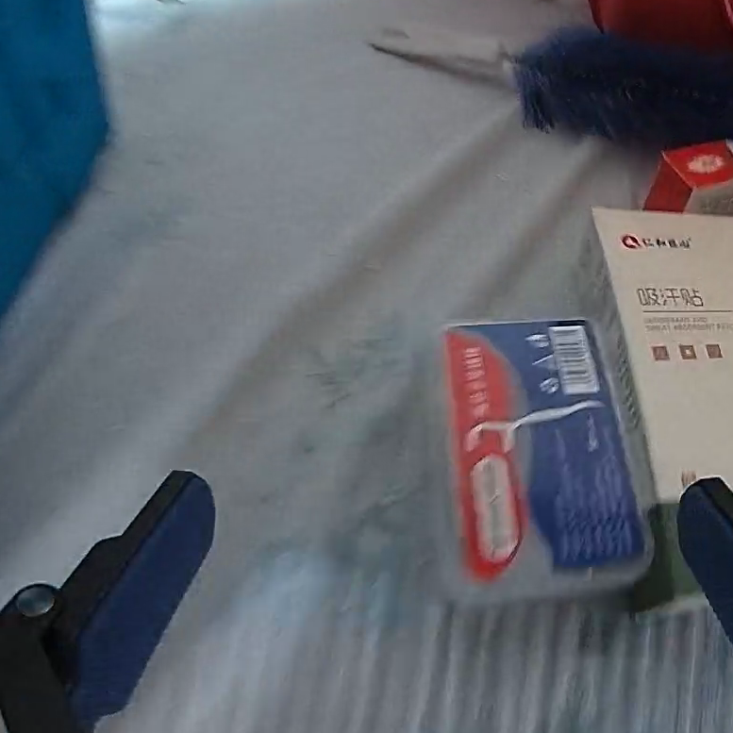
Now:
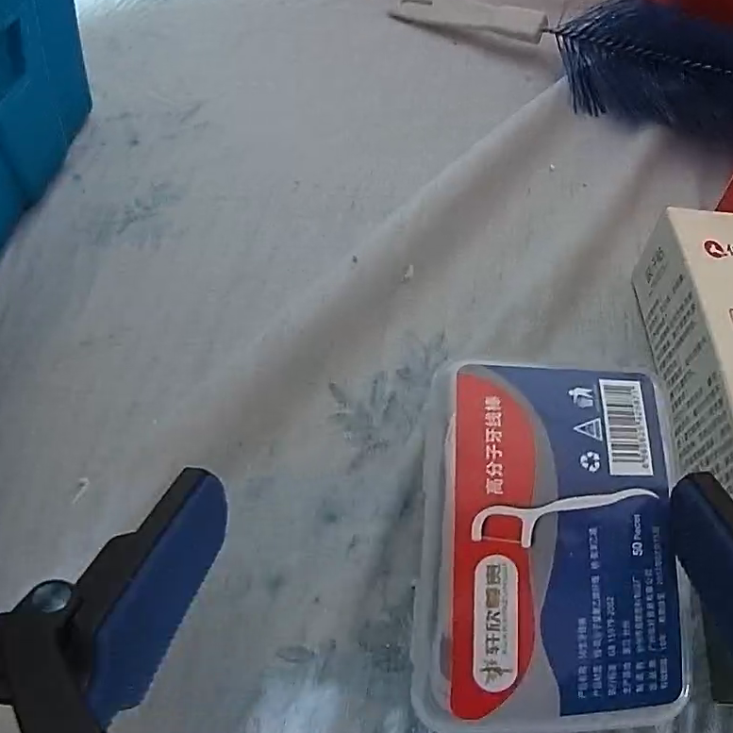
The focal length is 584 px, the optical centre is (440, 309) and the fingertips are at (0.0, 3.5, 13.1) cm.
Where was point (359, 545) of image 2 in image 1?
[334, 467]
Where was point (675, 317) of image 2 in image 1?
[598, 294]
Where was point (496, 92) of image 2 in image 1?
[459, 111]
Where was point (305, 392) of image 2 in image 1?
[288, 357]
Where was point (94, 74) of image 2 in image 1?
[113, 101]
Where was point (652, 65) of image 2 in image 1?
[591, 85]
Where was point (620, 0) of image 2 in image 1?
[571, 26]
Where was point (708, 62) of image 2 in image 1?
[643, 80]
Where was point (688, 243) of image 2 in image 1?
[606, 237]
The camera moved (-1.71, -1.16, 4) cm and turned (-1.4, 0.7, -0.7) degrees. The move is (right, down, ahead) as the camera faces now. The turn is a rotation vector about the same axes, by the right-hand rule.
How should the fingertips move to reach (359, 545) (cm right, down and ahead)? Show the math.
Same point in image 1: (334, 467)
Lens distortion: too large to triangulate
Depth by eye ~ 12.9 cm
Right of the camera ~ -1.9 cm
Down from the camera ~ 5.6 cm
Offset = (right, down, depth) - fingertips = (-1.9, 5.6, 12.9) - (0.0, 3.5, 13.1) = (-1.9, 2.1, -0.2) cm
Between the fingers? no
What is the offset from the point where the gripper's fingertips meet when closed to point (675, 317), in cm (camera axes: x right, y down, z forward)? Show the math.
Same point in image 1: (598, 294)
Lens distortion: too large to triangulate
Depth by eye ~ 15.2 cm
Right of the camera ~ 6.5 cm
Down from the camera ~ 0.2 cm
Offset = (right, down, depth) - fingertips = (6.5, 0.2, 15.2) - (0.0, 3.5, 13.1) = (6.5, -3.3, 2.1) cm
Between the fingers? no
